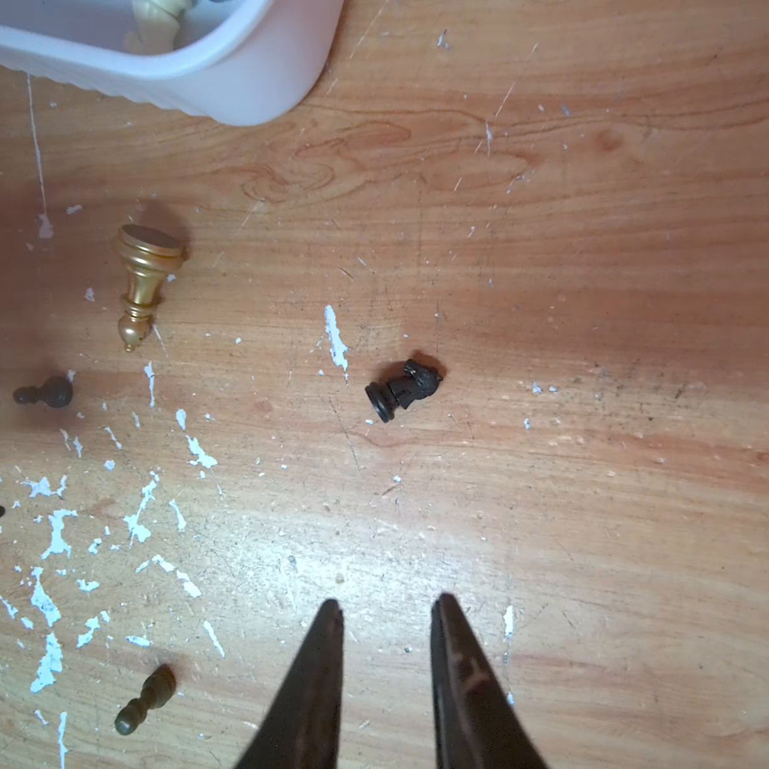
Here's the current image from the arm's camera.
Does a leftward nudge carry the black pawn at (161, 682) away from the centre or toward the centre of the image?
Answer: Away from the centre.
Of the left or right border of the picture, which does the black pawn sit nearer to?
Answer: Left.
